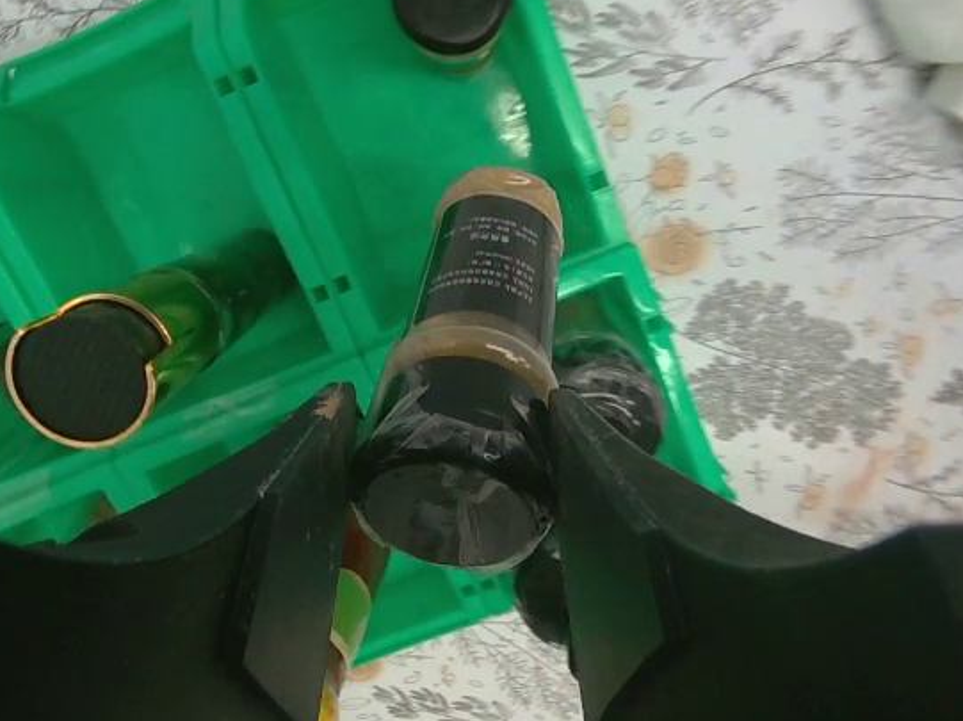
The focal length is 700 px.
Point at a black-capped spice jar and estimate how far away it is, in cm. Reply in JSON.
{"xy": [453, 469], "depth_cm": 12.1}
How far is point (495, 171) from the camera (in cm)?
20.0
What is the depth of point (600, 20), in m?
0.334
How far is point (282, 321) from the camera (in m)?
0.362
